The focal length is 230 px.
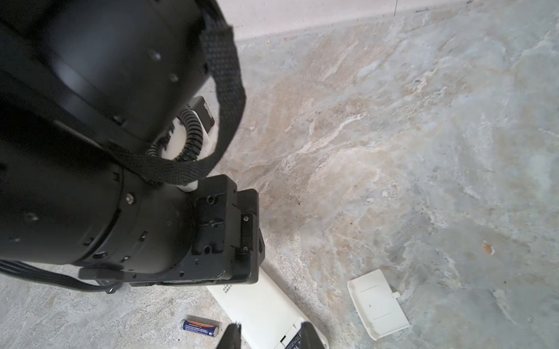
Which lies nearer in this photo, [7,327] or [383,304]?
[383,304]

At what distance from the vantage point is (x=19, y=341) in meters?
0.275

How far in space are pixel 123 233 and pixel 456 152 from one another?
30.5 centimetres

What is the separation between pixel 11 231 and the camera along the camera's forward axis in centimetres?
7.1

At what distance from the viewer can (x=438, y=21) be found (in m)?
0.350

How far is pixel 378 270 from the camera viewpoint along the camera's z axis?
8.70 inches

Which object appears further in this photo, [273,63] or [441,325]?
[273,63]

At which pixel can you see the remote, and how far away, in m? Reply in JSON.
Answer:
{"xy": [260, 303], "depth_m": 0.218}

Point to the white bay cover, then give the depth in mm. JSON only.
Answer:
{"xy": [377, 303], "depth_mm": 209}

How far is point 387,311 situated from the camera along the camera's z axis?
8.05 inches

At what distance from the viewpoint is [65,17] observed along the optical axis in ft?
0.223

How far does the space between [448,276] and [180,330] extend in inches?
10.71

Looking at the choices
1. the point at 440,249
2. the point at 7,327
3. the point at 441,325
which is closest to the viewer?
the point at 441,325

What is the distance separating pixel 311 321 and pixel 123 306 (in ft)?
0.764

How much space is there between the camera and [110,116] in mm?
79

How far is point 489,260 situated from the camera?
20.9 centimetres

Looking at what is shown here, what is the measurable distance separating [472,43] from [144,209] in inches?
15.69

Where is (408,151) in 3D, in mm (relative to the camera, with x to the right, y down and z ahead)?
(142, -22, 274)

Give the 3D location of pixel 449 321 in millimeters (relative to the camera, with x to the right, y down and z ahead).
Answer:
(142, 116, 194)
